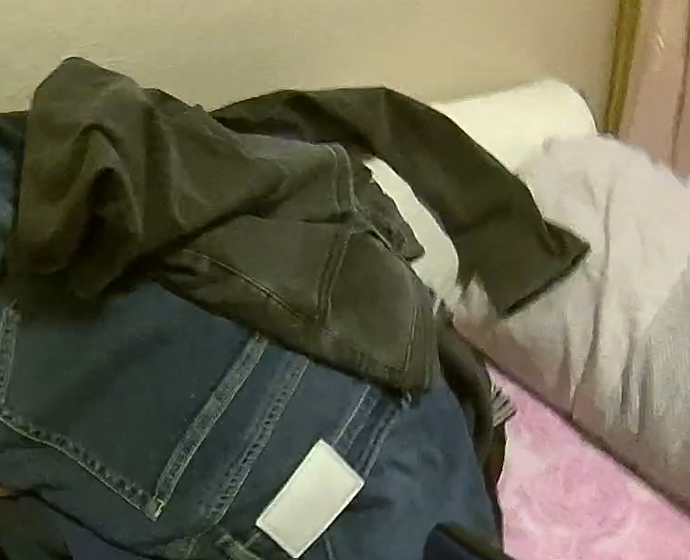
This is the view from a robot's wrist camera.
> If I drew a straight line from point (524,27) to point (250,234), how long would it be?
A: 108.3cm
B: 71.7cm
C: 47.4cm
A: 108.3cm
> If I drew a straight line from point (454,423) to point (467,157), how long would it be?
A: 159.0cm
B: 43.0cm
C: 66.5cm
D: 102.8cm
B: 43.0cm
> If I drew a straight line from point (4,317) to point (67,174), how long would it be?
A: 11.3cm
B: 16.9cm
A: 11.3cm
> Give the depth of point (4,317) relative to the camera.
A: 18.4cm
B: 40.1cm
B: 40.1cm
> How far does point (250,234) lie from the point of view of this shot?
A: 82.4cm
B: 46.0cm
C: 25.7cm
B: 46.0cm
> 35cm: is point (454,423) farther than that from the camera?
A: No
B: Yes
B: Yes
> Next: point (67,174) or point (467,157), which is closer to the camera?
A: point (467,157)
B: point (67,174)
B: point (67,174)
